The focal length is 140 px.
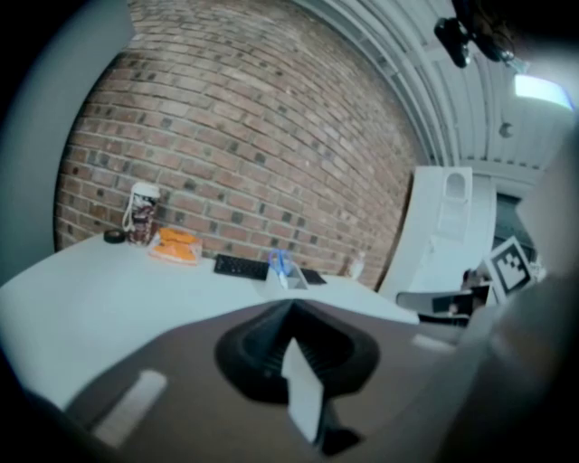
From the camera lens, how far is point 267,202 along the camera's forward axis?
0.505m

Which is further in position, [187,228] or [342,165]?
[342,165]

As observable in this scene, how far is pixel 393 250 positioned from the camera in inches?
45.10

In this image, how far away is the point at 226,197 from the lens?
43.7 centimetres

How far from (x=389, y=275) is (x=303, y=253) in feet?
3.138

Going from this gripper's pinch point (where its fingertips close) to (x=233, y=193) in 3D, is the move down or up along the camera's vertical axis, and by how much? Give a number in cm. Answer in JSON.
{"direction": "up", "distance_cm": 18.5}

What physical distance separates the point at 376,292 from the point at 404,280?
347 millimetres

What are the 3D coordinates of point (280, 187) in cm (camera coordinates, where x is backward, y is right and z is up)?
(-51.5, -3.9, 17.2)

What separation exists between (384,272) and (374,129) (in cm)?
122.9

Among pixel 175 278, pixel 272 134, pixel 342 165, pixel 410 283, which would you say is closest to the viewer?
pixel 175 278

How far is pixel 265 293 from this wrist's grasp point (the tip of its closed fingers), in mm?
292

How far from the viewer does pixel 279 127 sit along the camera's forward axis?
45.2cm

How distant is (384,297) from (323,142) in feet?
4.274

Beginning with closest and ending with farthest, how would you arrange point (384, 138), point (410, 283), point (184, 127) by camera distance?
1. point (184, 127)
2. point (384, 138)
3. point (410, 283)

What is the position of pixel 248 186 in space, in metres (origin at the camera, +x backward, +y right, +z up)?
(-0.462, -0.149, 0.161)

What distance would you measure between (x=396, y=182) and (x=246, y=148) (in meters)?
1.152

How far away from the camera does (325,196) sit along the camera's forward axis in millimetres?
622

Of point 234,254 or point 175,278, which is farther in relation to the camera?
point 234,254

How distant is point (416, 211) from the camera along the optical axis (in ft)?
3.077

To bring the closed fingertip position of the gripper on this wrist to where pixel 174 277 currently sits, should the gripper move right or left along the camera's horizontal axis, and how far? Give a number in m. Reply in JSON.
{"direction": "left", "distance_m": 0.290}

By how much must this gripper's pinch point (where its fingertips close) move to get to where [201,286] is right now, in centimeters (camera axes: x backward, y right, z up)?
(-17.5, -22.4, -7.9)

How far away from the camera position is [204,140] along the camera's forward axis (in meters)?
0.357

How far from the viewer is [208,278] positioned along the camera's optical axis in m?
0.327

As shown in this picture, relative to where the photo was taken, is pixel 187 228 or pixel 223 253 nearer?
pixel 187 228

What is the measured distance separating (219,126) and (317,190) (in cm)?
46.1

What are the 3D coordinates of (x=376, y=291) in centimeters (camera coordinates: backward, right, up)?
(-118.5, 88.0, -61.0)

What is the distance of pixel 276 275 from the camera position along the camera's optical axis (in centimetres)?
34.7
